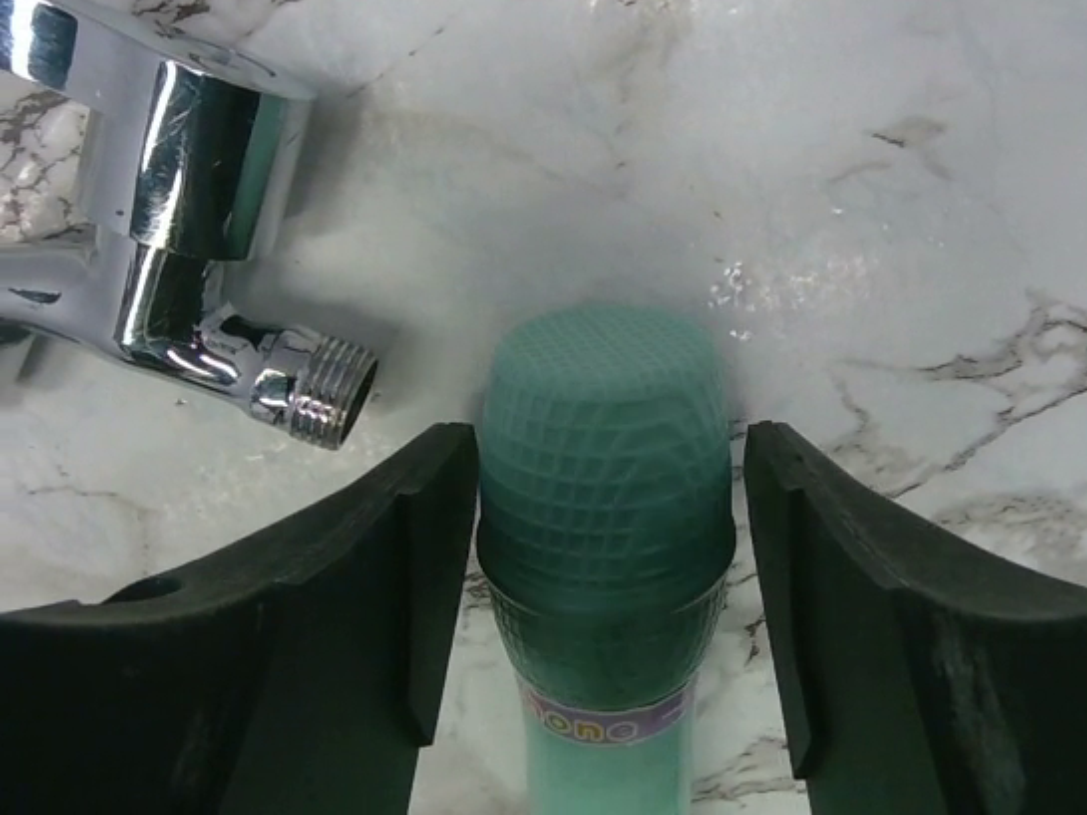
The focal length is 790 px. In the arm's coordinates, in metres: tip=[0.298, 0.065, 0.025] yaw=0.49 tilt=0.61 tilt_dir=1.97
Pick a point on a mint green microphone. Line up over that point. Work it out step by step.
Mint green microphone: at (605, 451)
Spot straight below the gripper: (611, 444)
Offset right in the image ≈ -0.001 m
Offset up in the image ≈ 0.009 m
Image right, in the arm's axes = (cos(yaw), sin(yaw)) = (cos(0.49), sin(0.49)) = (0.882, 0.471)
Image up, in the arm's axes = (-sin(yaw), cos(yaw)) = (-0.471, 0.882)
Move = offset right × image right + offset up × image up = -0.001 × (0.882, 0.471) + 0.009 × (-0.471, 0.882) = (-0.005, 0.007) m
Target = tip + move = (0.298, 0.065) + (-0.005, 0.007) = (0.293, 0.072) m
Length of the move = √((-0.005)² + 0.007²) = 0.009 m
Already lined up (within 0.02 m)? 0.009 < 0.02, so yes
